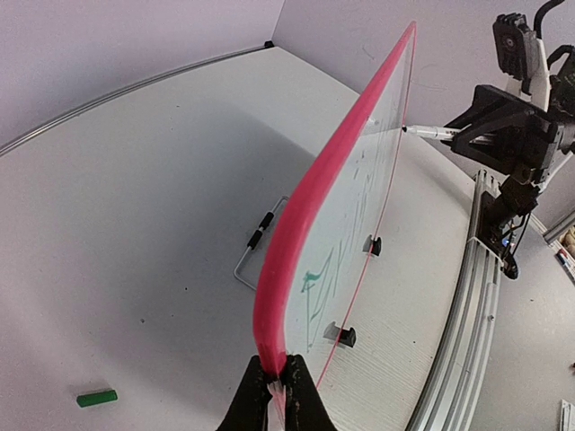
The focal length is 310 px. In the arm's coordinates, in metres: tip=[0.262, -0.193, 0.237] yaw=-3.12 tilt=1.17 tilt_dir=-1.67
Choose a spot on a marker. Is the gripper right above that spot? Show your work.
Marker: at (429, 132)
Where the gripper would land: (217, 404)
Gap right in the image ≈ 0.113 m
Gap up in the image ≈ 0.160 m
Image right, in the arm's axes = (cos(yaw), sin(yaw)) = (cos(-3.12), sin(-3.12)) = (-1.000, -0.022)
Image up, in the arm's axes = (-sin(yaw), cos(yaw)) = (0.022, -1.000)
Move = gap right * image right + gap up * image up = 0.113 * (-1.000, -0.022) + 0.160 * (0.022, -1.000) = (-0.109, -0.162) m
New position = tip + move = (0.262, -0.193) + (-0.109, -0.162) = (0.153, -0.355) m
Length of the move = sqrt((-0.109)^2 + (-0.162)^2) = 0.195 m
Lined up (within 0.02 m)? 0.195 >= 0.02, so no
